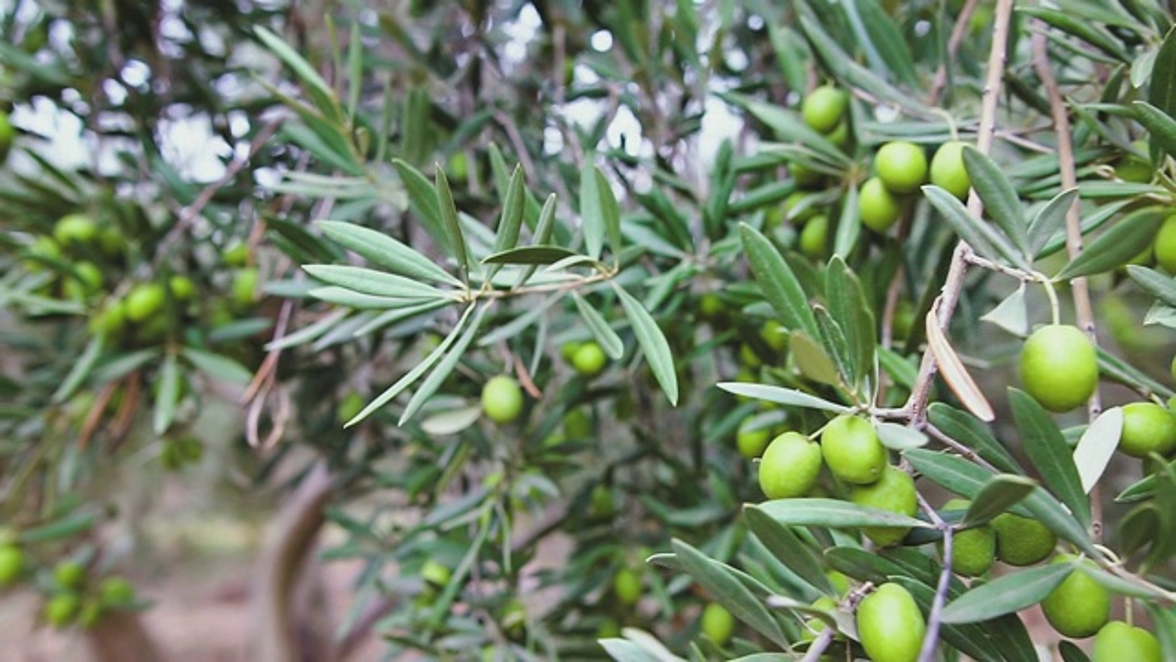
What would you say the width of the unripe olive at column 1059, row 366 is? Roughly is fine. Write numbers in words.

Two centimetres.

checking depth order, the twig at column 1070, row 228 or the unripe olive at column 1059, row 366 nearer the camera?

The unripe olive.

